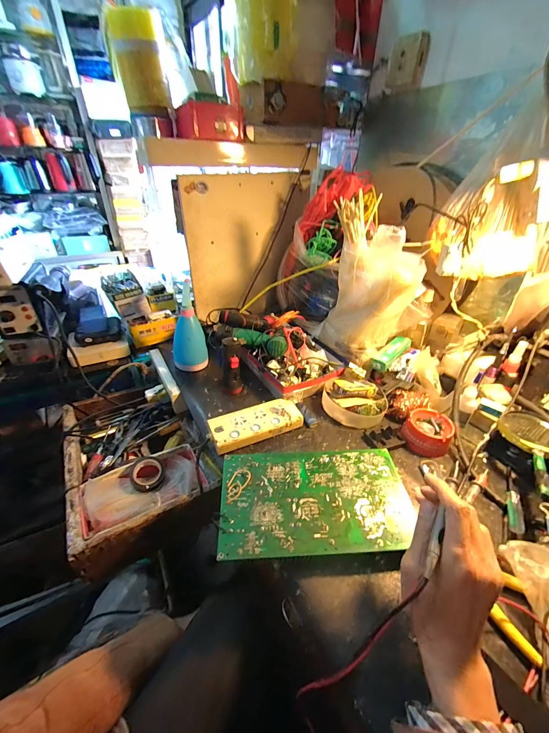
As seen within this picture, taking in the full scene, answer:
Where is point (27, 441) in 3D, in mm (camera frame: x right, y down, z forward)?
(-750, 227, 904)

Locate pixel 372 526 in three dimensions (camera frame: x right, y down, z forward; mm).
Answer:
(135, 221, 410)

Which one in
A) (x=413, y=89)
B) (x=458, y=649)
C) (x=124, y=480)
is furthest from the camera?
(x=413, y=89)

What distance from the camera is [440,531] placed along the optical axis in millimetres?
294

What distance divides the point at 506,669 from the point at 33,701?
52.0cm

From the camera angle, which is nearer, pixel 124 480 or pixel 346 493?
pixel 346 493

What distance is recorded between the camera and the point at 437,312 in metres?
0.748

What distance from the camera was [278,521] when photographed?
1.348ft

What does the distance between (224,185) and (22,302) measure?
545mm

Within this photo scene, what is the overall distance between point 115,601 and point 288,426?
0.759 metres

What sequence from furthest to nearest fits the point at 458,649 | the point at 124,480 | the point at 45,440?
the point at 45,440, the point at 124,480, the point at 458,649

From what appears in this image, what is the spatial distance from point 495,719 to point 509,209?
0.725 metres

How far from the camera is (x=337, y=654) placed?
33.5 cm

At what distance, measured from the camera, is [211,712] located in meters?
0.372

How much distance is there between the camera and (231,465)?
479mm

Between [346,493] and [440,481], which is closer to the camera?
[440,481]

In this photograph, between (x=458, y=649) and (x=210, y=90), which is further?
(x=210, y=90)

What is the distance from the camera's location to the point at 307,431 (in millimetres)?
591

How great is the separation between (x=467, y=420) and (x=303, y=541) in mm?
441

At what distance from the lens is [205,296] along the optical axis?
0.804 m

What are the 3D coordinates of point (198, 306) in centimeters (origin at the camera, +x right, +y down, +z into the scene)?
(-20.4, -16.3, 80.3)

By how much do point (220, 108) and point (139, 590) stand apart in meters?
1.239

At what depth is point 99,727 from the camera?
1.149ft
